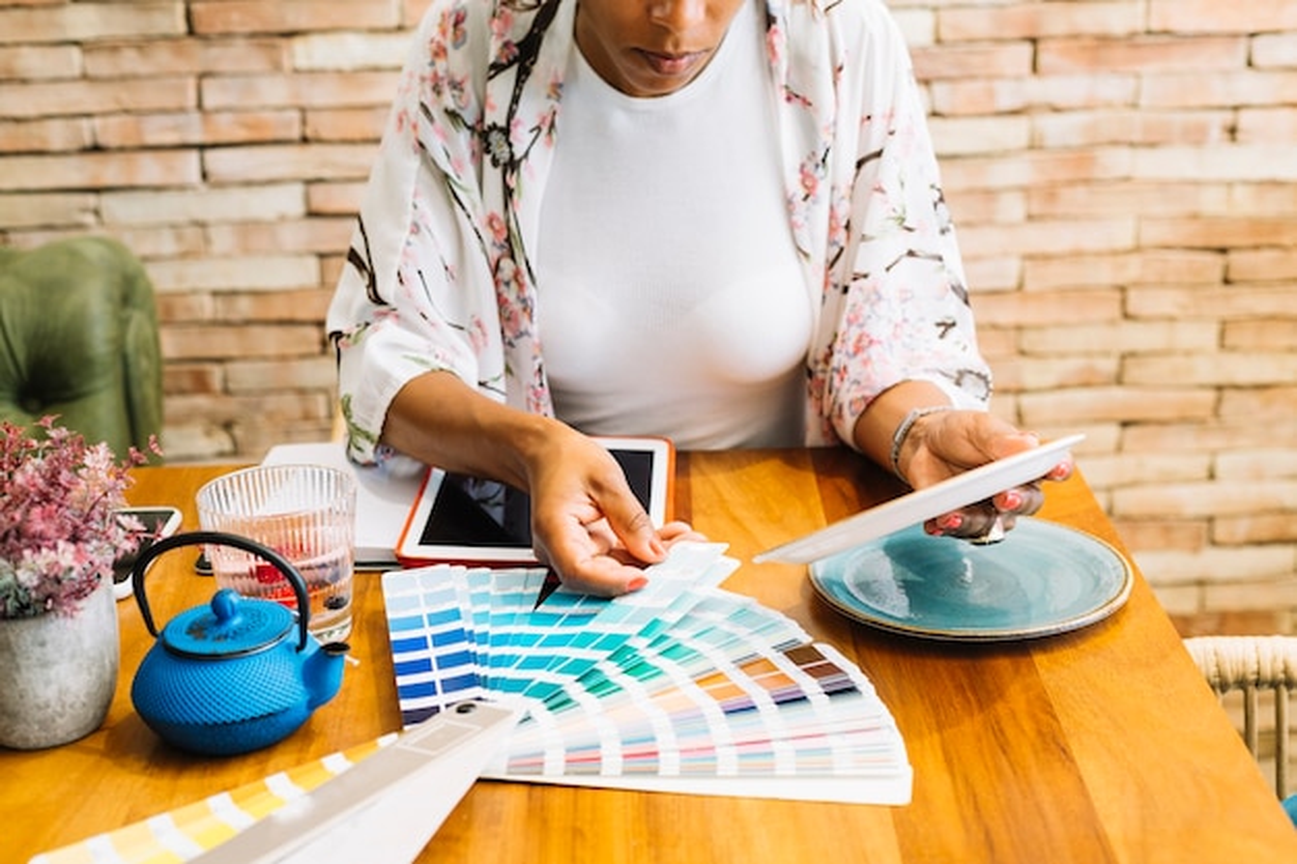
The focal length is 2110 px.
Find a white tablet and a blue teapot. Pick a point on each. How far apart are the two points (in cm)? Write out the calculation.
White tablet: pixel (923, 502), depth ≈ 132.5 cm
Blue teapot: pixel (231, 661), depth ≈ 127.6 cm
Gap across the image ≈ 43.5 cm
Depth gap = 132.5 − 127.6 = 4.9 cm
Distance = √(gap across the image² + depth gap²) = √(43.5² + 4.9²) = 43.8 cm
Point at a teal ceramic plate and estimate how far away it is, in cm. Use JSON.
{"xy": [976, 585], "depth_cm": 146.8}
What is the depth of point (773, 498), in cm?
168.3
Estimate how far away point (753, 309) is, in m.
1.82
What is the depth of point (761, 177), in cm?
182.1
